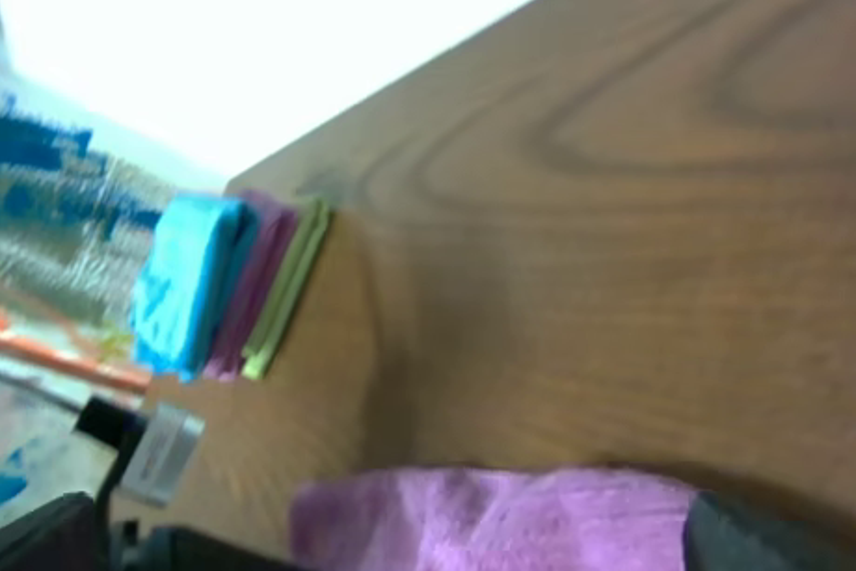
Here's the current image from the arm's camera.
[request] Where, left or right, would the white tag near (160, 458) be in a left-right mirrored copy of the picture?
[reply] right
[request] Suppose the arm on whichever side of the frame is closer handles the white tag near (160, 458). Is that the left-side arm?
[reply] yes
